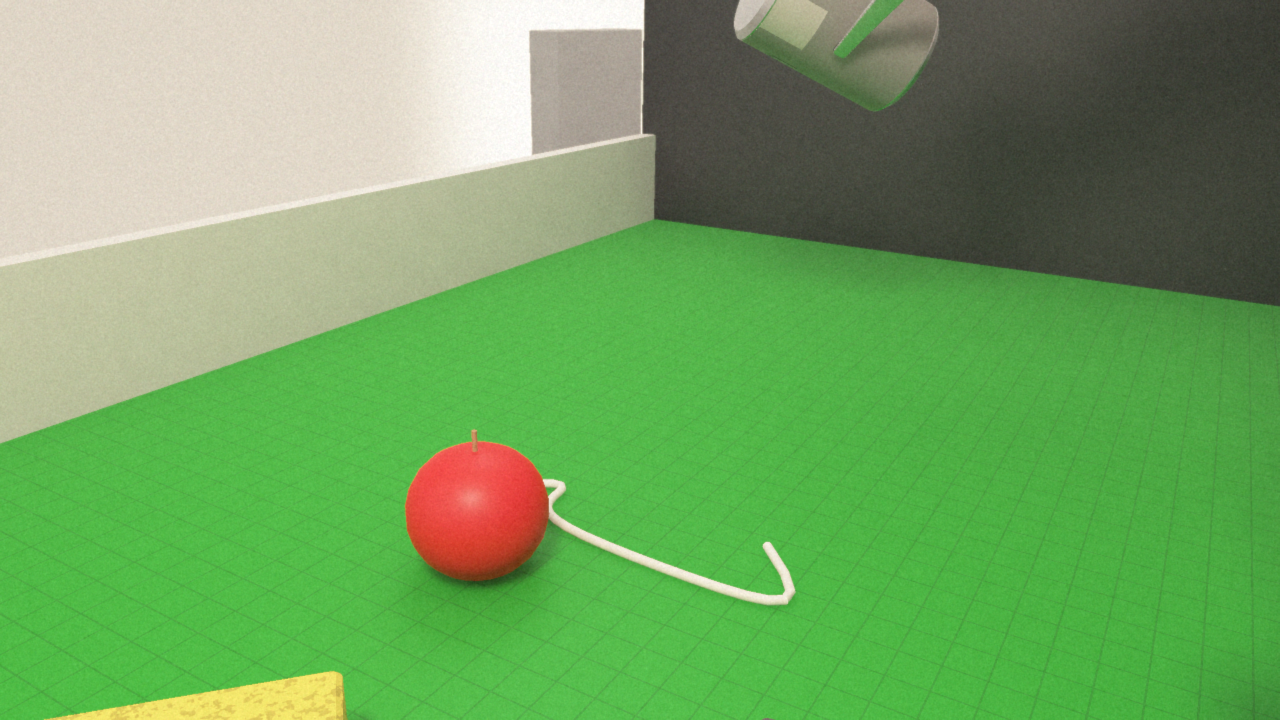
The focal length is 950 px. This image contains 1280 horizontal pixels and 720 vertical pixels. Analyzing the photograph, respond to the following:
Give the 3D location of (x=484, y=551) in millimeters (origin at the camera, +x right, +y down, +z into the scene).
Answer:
(-69, 85, 423)

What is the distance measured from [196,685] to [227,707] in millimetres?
83

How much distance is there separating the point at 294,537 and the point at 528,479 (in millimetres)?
138

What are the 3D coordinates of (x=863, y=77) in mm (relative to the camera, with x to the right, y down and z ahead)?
(139, -176, 593)

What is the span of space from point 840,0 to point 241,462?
0.449 meters

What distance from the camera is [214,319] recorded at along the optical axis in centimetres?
69.5

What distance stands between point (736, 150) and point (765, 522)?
718 mm

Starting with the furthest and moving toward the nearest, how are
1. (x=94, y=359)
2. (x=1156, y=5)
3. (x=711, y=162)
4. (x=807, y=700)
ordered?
(x=711, y=162) > (x=1156, y=5) > (x=94, y=359) > (x=807, y=700)

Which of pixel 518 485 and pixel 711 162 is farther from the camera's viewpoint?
pixel 711 162

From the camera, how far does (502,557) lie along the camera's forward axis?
0.428 m

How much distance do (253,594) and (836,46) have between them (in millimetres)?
442

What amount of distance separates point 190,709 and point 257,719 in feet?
0.078

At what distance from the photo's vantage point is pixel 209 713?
30.8cm

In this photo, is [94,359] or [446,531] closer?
[446,531]

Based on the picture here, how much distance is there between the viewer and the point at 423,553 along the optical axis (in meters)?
0.433

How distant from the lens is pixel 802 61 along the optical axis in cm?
59.3

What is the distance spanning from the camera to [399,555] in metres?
0.471

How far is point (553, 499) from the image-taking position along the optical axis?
1.705ft

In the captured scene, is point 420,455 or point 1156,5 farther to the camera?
point 1156,5

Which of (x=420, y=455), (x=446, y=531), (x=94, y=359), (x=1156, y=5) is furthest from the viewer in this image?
(x=1156, y=5)

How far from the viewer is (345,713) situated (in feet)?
1.070

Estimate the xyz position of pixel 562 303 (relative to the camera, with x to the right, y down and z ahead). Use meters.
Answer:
(-0.071, -0.052, 0.873)

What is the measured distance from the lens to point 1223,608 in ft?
1.443
